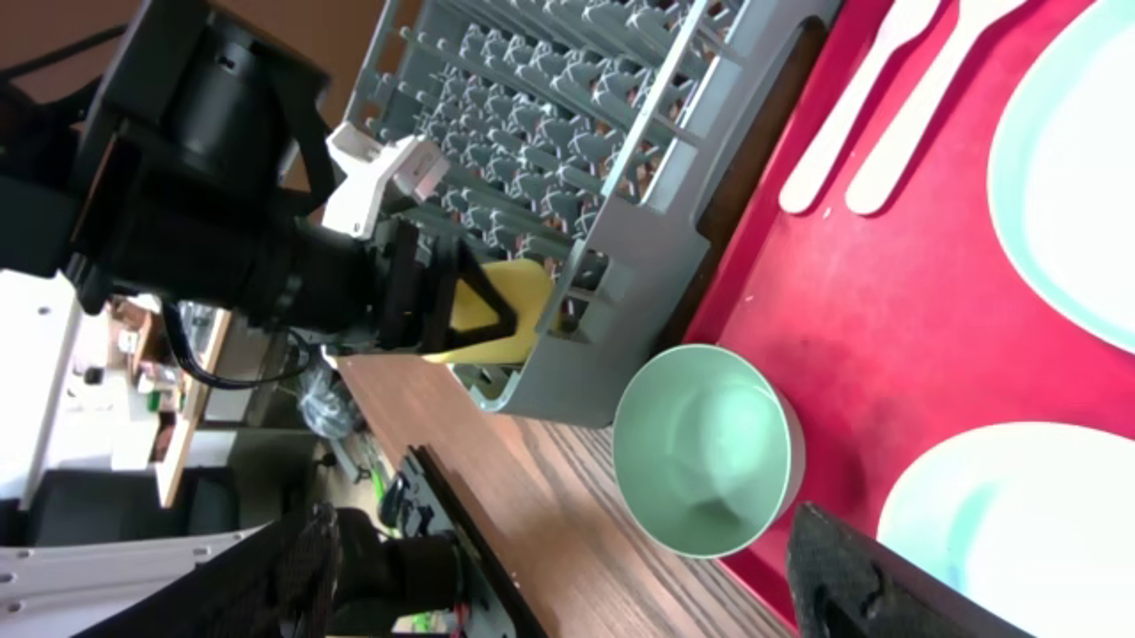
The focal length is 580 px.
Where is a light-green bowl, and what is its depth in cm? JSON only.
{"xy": [706, 424], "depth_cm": 36.9}
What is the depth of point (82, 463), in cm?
222.6
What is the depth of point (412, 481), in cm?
59.2
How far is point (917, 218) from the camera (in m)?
0.302
